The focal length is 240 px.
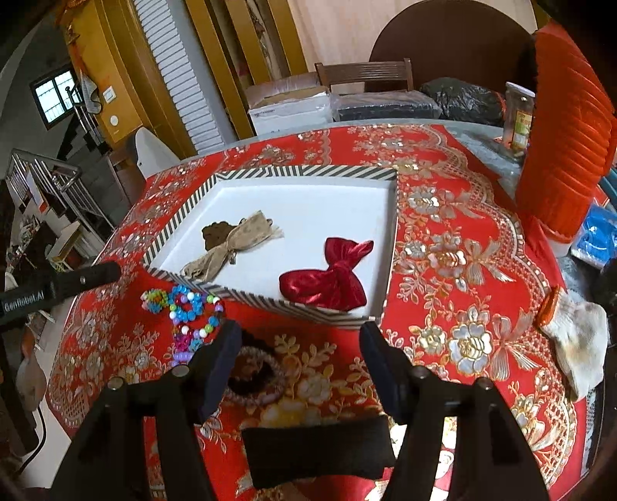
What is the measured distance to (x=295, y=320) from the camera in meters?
0.22

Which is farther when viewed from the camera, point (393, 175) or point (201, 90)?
point (201, 90)

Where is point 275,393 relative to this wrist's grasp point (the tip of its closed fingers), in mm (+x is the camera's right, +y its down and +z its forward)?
(-20, 73, 49)

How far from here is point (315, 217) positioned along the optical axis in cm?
30.9

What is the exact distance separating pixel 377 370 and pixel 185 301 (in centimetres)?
23.5

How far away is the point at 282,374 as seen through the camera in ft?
0.61

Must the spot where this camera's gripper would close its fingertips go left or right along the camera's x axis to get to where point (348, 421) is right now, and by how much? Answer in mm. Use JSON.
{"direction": "right", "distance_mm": 39}

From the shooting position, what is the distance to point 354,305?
0.19 metres

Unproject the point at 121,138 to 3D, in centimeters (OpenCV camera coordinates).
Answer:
(-100.6, -71.6, 92.3)

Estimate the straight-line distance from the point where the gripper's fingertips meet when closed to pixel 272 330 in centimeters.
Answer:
10.1

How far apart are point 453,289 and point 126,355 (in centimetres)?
39.9

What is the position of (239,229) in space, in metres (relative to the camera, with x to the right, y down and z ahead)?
(-0.070, -0.042, 0.275)

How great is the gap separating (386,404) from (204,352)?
0.07 meters

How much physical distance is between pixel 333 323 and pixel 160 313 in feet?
0.74

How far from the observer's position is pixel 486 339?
15.8 centimetres

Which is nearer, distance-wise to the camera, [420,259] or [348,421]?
[348,421]

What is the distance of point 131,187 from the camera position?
3.560ft

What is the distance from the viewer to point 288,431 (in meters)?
0.14

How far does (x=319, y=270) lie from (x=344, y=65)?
891mm

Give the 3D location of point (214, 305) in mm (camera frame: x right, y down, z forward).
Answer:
(-92, 46, 248)

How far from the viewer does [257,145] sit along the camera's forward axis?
0.54m

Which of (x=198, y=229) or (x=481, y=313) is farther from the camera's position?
(x=198, y=229)

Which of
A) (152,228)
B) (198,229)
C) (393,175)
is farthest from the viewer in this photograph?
(152,228)

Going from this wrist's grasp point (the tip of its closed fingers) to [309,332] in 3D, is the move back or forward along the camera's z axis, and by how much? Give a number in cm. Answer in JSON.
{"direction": "forward", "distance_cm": 8.4}

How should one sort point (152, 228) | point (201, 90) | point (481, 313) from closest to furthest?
1. point (481, 313)
2. point (152, 228)
3. point (201, 90)

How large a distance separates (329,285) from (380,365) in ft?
0.43

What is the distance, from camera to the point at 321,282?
8.62 inches
